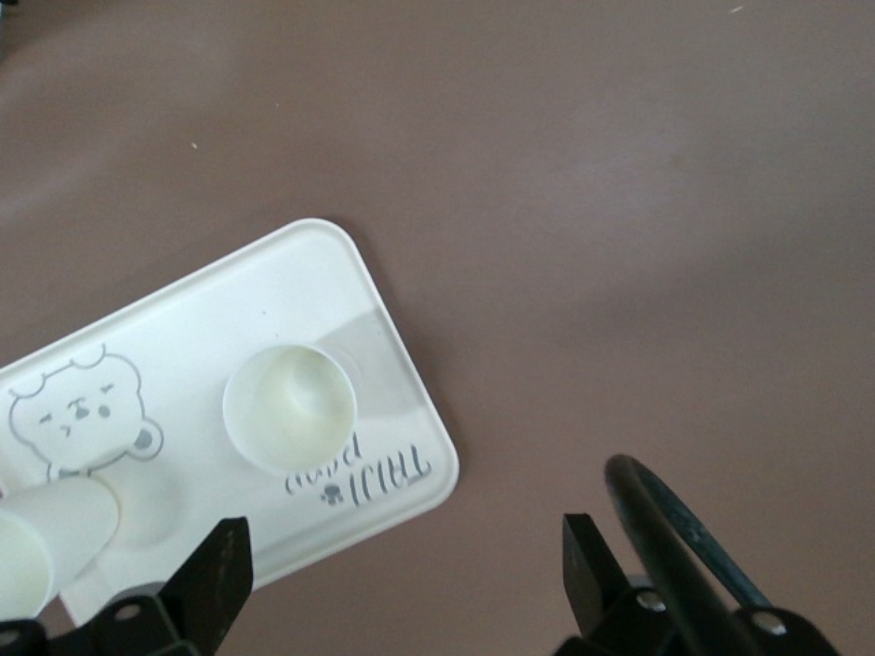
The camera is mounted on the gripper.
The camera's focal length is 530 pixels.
Which side of the image centre has room free of the cup, left or right? Answer: right
To centre the cup in a zoomed-in view, which direction should the view window pan, left or right? Answer: left
